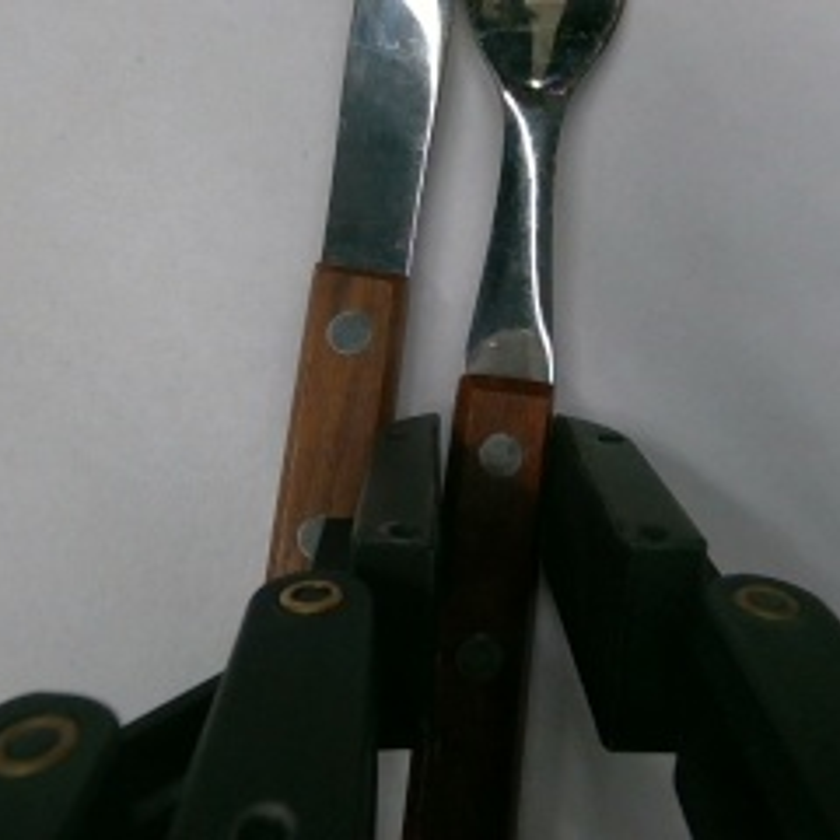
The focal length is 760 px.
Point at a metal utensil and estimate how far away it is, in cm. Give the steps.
Location: (397, 40)
Edges: (314, 281), (404, 295)
Size in the image = √((404 − 314)² + (295 − 281)²) = 91 px
Actual size ≈ 1.3 cm
Distance = focal length × actual size ÷ size in the image = 760 × 1.3 ÷ 91 = 10.9 cm
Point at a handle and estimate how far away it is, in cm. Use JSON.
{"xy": [355, 306], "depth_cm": 10.5}
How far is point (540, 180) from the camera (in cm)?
10.9
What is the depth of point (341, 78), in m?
0.112
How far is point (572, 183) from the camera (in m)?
0.109
